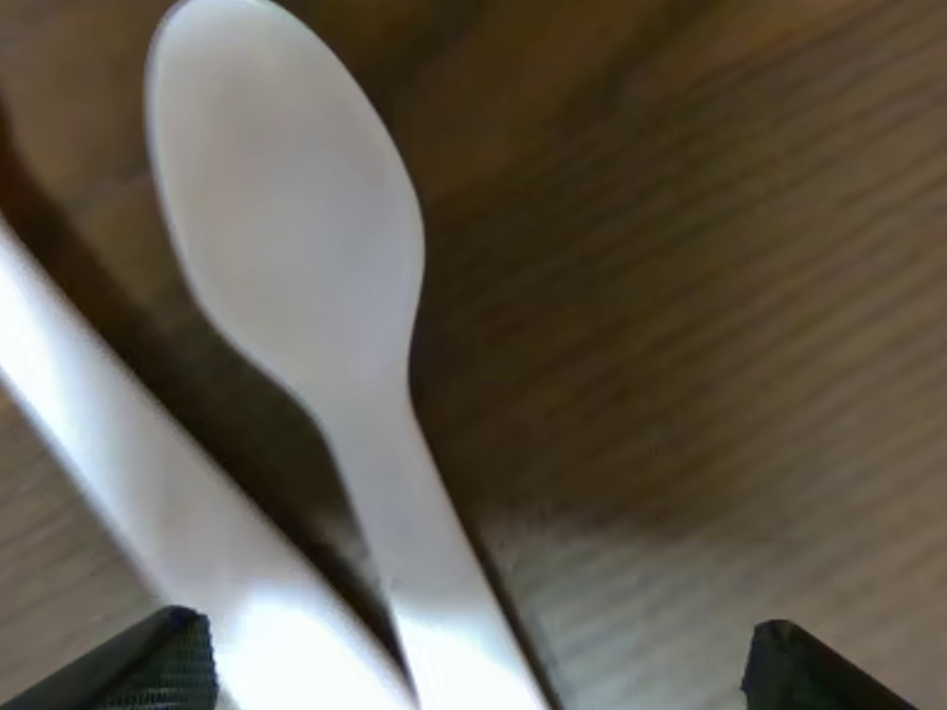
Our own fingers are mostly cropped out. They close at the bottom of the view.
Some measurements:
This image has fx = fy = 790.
### From this vantage point, how far off is the smooth white handle near [311, 679]?
11.9 cm.

### Self-check: in my camera frame, up or down to aim at the white utensil near [289, 196]?
Up.

### on the wrist cam picture how far up or down is the smooth white handle near [311, 679] from where the fingers aim
Down: 1.8 cm.

### Does reaching the smooth white handle near [311, 679] mean moving the hand left or right?
Left.

### I'm aiming for the white utensil near [289, 196]: left or right from here?
Left.

